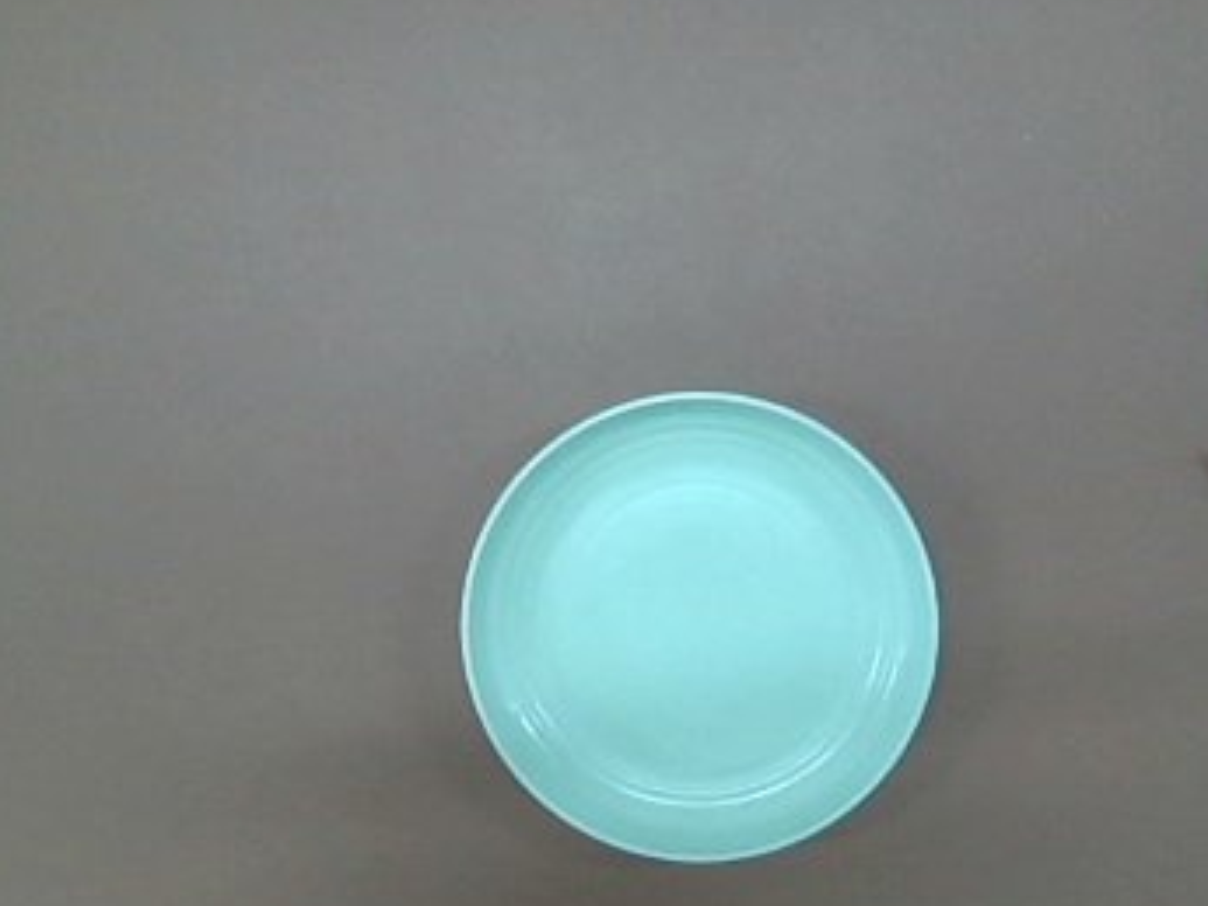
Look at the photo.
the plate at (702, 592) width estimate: 196 millimetres
